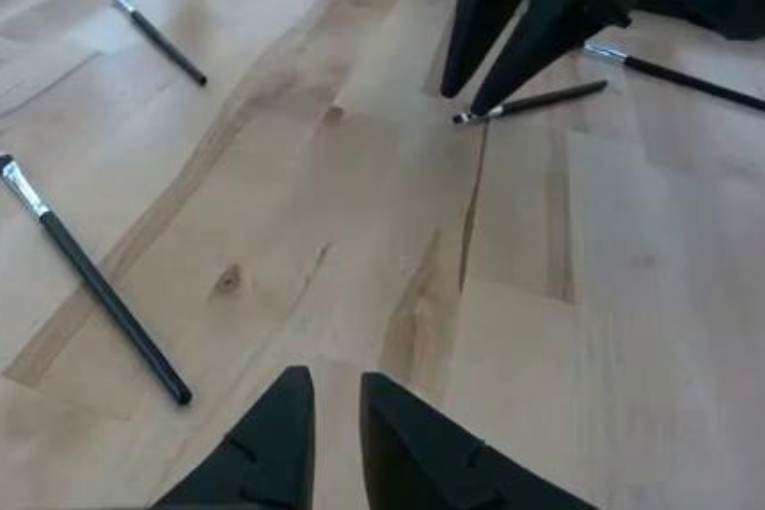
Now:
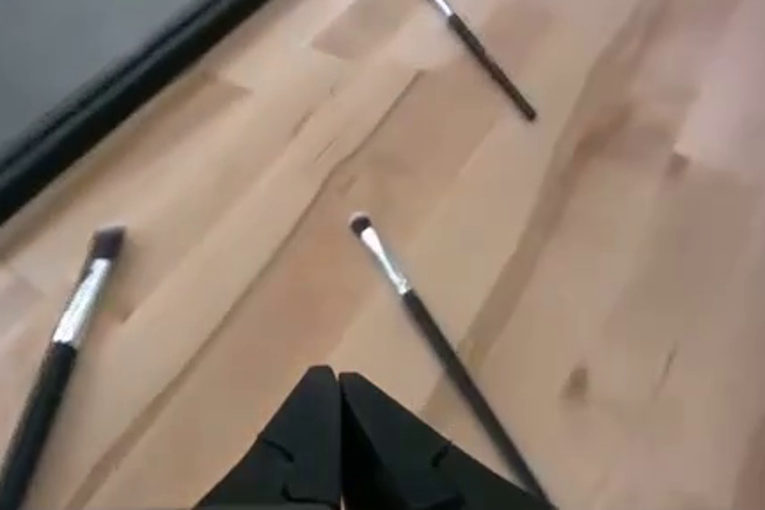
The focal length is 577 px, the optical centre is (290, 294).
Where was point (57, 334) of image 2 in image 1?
out of view
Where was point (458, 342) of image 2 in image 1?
[103, 257]
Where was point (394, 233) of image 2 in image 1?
[46, 170]
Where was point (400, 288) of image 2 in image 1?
[37, 212]
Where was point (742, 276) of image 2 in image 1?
[388, 187]
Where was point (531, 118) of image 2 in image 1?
[202, 83]
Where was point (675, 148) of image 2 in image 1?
[333, 103]
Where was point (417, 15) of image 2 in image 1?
[102, 13]
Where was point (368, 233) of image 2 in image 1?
[9, 168]
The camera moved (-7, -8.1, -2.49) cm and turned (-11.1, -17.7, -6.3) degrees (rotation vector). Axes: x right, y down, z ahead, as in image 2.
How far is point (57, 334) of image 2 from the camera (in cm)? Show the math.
In image 1: out of view, so can't triangulate
Estimated depth ≈ 25.2 cm
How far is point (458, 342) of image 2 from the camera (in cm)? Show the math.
In image 1: (103, 257)
Lens distortion: small
Corrected for the turn = (103, 257) rotated by (11.1, 17.7, 6.3) degrees = (296, 135)
Shift in y = 135 - 342 = -207 px
Pixels from centre = 135 - 294 = -159 px
Depth = (focal length * move down - pixels from centre * move ahead) / shift = (577 * (-8.1) - (-159) * (-2.49)) / (-207) = (-4673.7 - 395.91) / (-207) = -5069.61 / (-207) = 24.5 cm
